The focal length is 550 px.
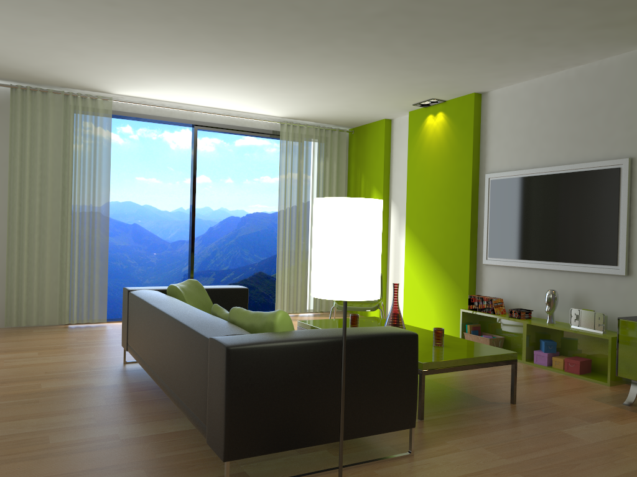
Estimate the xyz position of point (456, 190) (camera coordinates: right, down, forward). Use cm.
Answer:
(150, -52, 598)

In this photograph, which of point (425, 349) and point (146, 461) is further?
point (425, 349)

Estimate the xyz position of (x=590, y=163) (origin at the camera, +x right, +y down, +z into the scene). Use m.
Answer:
(2.30, -0.63, 4.67)

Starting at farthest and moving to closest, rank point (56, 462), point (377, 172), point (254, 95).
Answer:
1. point (377, 172)
2. point (254, 95)
3. point (56, 462)

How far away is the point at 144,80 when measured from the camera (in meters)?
5.67

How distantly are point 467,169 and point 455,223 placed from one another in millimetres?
593

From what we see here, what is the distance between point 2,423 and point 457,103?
5054 mm

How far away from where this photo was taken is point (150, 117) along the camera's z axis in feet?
21.7

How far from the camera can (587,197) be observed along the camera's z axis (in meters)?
4.68

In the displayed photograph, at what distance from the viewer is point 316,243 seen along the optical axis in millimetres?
2180

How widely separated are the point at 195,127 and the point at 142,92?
2.91 feet

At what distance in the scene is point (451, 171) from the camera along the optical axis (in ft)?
19.9

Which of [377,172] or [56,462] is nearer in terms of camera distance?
[56,462]

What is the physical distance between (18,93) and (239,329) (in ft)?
15.2

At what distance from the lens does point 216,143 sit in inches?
519

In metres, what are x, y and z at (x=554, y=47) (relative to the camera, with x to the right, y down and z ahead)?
(1.87, -1.52, 4.37)

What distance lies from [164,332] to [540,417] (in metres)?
2.36

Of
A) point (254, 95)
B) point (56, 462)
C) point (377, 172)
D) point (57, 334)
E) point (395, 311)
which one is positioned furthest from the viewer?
point (377, 172)

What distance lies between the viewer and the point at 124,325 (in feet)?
14.4

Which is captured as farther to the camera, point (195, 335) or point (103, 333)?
point (103, 333)

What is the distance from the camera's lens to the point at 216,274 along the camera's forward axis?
13216mm

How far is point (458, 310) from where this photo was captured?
5.92 m

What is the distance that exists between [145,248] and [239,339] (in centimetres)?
1088
